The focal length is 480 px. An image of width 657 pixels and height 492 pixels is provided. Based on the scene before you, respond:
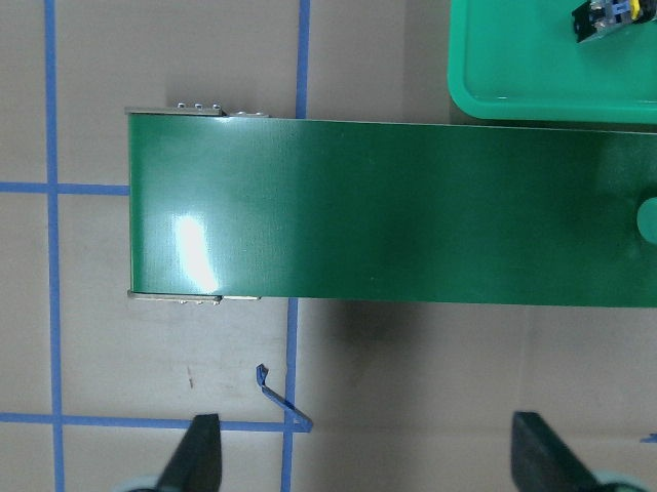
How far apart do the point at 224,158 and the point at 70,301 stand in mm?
231

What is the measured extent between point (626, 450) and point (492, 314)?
212 mm

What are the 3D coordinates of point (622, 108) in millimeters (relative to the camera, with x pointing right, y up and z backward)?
(267, 128, -435)

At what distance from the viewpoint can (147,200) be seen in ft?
1.301

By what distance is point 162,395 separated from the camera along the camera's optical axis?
490 mm

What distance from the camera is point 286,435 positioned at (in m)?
0.495

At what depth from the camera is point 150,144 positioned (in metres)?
0.391

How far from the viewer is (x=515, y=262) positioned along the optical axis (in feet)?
1.331

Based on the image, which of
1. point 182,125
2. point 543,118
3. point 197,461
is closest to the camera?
point 197,461

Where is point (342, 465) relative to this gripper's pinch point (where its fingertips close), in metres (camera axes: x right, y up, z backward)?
(-0.001, -0.172, -0.341)

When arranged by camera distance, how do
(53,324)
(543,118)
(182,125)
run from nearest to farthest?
1. (182,125)
2. (543,118)
3. (53,324)

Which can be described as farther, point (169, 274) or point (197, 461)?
point (169, 274)

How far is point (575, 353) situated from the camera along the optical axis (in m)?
0.490

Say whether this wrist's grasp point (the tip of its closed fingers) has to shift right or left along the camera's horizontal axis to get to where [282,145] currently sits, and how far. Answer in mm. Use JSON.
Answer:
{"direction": "left", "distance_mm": 52}

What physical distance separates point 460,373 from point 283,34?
0.379 m

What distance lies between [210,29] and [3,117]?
0.217 metres

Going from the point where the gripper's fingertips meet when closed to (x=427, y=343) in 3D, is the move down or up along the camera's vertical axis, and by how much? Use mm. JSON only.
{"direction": "down", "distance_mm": 41}

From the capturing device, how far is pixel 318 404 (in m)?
0.493

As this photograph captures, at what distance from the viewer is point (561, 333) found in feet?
1.600

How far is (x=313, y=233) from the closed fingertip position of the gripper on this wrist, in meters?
0.253

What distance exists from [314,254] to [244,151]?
0.104 meters

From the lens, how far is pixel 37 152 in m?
0.459

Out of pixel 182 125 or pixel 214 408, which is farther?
pixel 214 408

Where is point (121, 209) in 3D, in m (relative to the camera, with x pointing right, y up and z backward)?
(-0.205, 0.038, -0.467)

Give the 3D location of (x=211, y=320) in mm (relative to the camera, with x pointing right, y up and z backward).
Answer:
(-120, -73, -481)

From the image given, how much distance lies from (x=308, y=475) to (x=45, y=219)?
0.372m

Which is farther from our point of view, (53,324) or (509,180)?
(53,324)
